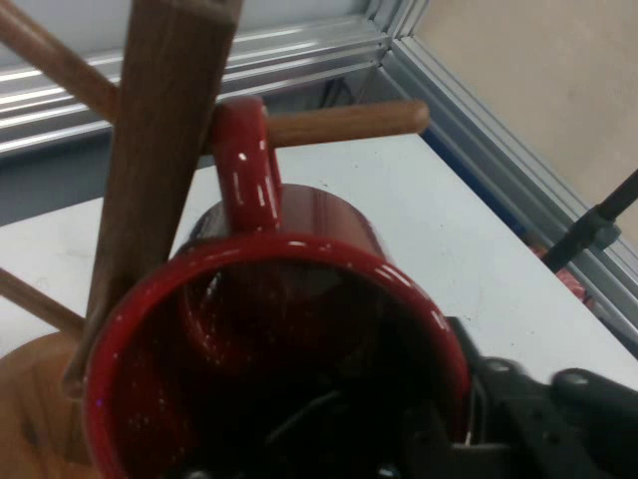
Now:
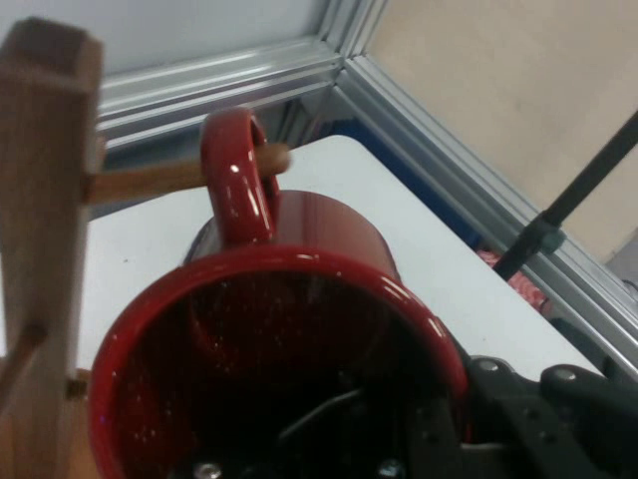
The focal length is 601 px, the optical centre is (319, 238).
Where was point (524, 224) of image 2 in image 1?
[574, 219]
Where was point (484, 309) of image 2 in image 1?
[531, 305]
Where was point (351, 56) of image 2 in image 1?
[398, 37]
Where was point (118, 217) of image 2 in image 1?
hidden
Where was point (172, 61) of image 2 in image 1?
hidden
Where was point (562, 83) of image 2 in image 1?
[622, 73]
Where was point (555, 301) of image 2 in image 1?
[599, 301]
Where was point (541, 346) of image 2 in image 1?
[590, 347]
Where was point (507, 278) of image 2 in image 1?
[553, 274]
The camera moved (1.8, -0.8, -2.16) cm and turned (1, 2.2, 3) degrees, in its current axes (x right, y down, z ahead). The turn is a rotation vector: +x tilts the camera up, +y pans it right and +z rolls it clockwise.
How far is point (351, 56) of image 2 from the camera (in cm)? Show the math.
Same point in image 1: (398, 37)
Lens distortion: small
Without the rotation = (398, 37) rotated by (-1, -2.2, -3) degrees = (364, 46)
Shift in x = 364 - 351 = 13 px
Pixels from centre = 364 - 319 = 45 px
Depth = (focal length * move right - pixels from centre * move ahead) / shift = (601 * 1.8 - 45 * (-2.16)) / 13 = (1081.8 - (-97.2)) / 13 = 1179 / 13 = 90.7 cm
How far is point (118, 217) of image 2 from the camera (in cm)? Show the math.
Same point in image 1: hidden, so can't triangulate
Depth by eye ≈ 52.4 cm
